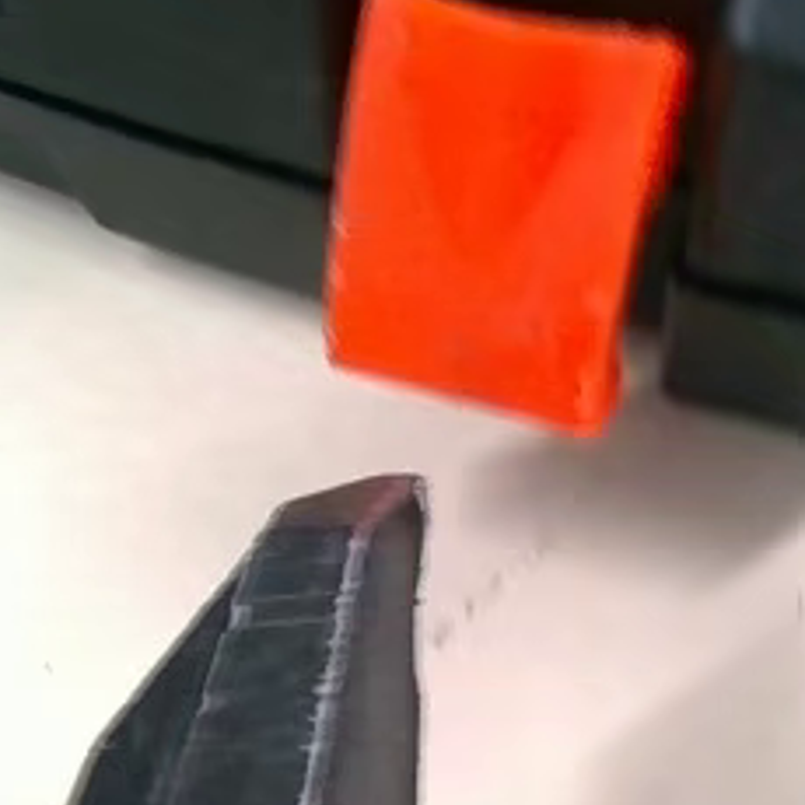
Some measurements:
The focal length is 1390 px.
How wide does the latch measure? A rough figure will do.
3 cm.
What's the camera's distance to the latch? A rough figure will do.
12 cm.
